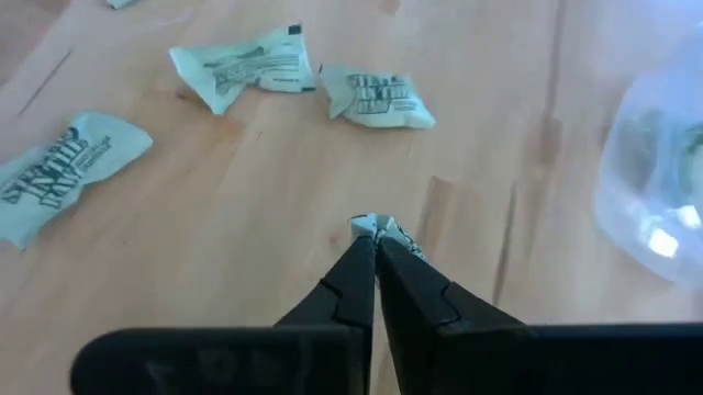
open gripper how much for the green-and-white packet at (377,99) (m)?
0.024 m
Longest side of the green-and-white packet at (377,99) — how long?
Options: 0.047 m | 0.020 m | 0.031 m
0.047 m
